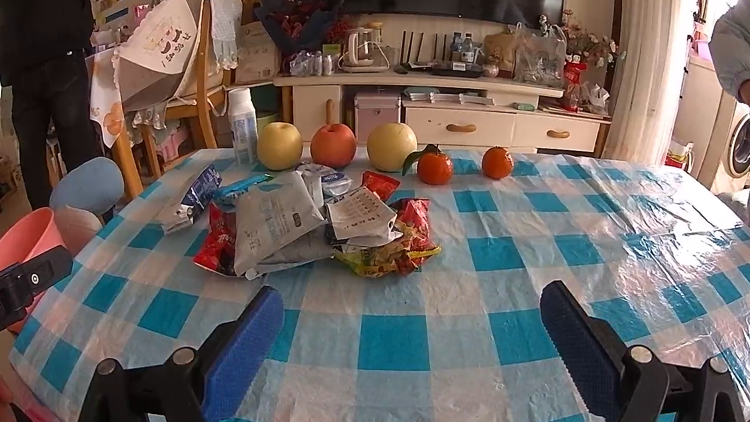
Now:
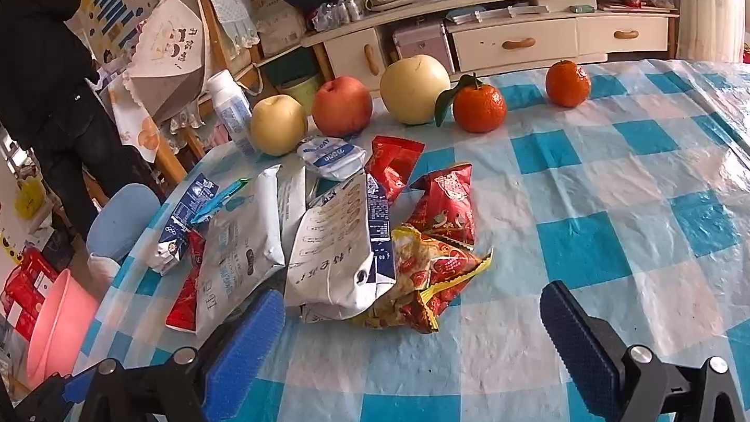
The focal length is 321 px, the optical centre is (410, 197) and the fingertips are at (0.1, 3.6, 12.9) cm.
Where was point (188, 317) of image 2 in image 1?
[211, 262]
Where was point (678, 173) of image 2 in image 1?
[563, 223]
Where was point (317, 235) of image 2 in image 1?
[342, 214]
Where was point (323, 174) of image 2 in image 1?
[324, 188]
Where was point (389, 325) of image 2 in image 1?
[384, 270]
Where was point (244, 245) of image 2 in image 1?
[291, 210]
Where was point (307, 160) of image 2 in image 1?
[310, 176]
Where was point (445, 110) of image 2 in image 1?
[410, 165]
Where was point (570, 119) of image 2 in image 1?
[495, 186]
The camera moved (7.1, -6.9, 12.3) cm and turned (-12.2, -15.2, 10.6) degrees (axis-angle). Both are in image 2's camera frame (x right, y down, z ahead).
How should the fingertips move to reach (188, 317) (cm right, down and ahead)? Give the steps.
Match in image 1: (211, 262)
Lens distortion: too large to triangulate
Depth ≈ 20.0 cm
Right of the camera ≈ -18.0 cm
Down from the camera ≈ 9.7 cm
From the fingertips = (right, down, depth) − fingertips = (-18.0, 9.7, 20.0) − (0.1, 3.6, 12.9) = (-18.1, 6.1, 7.1) cm
Between the fingers? no
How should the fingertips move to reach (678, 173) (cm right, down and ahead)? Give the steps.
Match in image 1: (563, 223)
Lens distortion: too large to triangulate
Depth ≈ 20.1 cm
Right of the camera ≈ 22.8 cm
Down from the camera ≈ -2.1 cm
From the fingertips = (right, down, depth) − fingertips = (22.8, -2.1, 20.1) − (0.1, 3.6, 12.9) = (22.7, -5.7, 7.2) cm
Between the fingers? no
